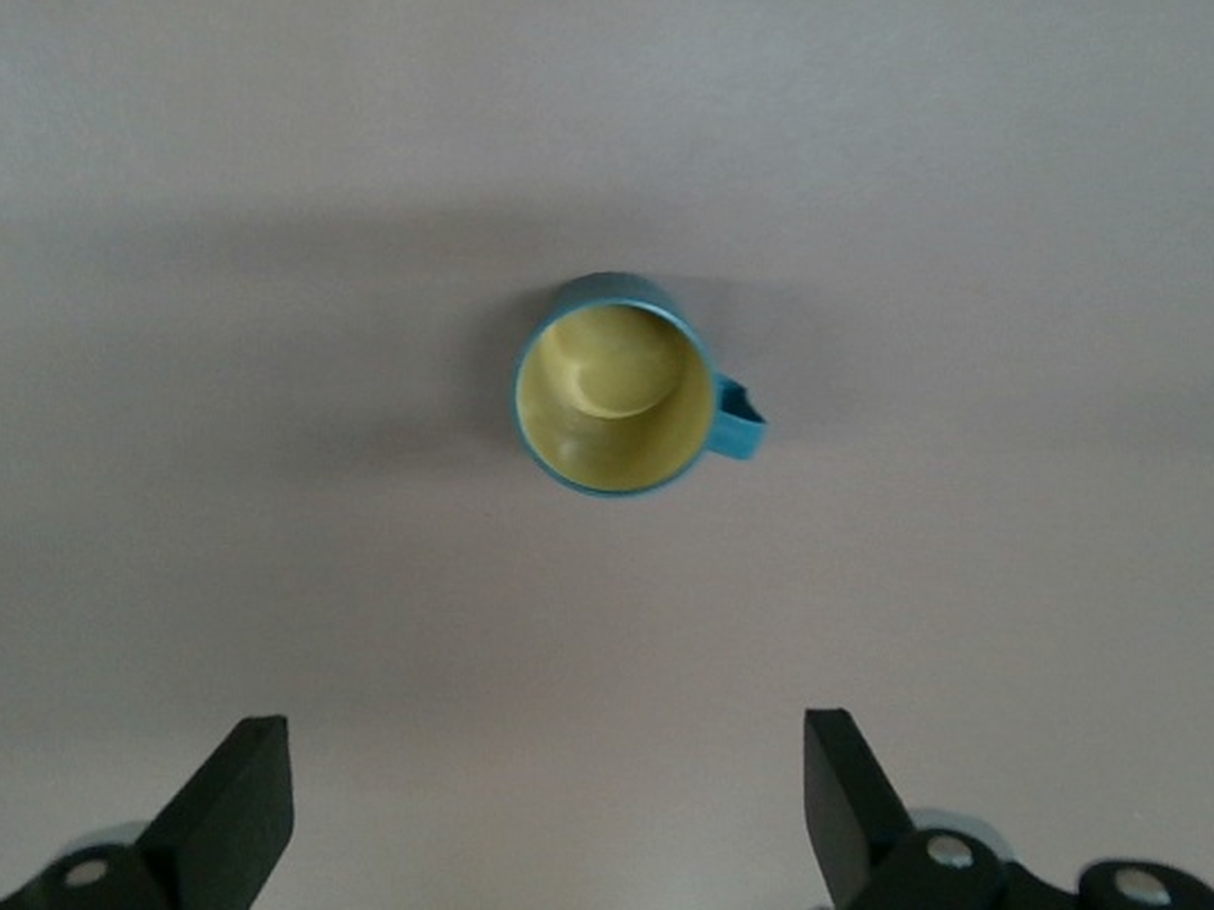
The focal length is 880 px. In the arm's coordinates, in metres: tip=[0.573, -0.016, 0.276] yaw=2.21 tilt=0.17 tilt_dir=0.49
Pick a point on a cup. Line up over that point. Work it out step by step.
Cup: pixel (625, 399)
Going straight down, the gripper lands at: (592, 371)
Offset right in the picture ≈ 0.016 m
Offset up in the picture ≈ -0.015 m
Picture right, in the arm's axes = (cos(yaw), sin(yaw)) = (cos(2.21), sin(2.21)) = (-0.597, 0.803)
Picture up, in the arm's axes = (-sin(yaw), cos(yaw)) = (-0.803, -0.597)
Move = offset right × picture right + offset up × picture up = 0.016 × (-0.597, 0.803) + (-0.015) × (-0.803, -0.597) = (0.002, 0.022) m
Target = tip + move = (0.573, -0.016) + (0.002, 0.022) = (0.575, 0.006) m
Length of the move = √(0.002² + 0.022²) = 0.022 m
Lined up already (within 0.02 m)? 0.022 ≥ 0.02, so no
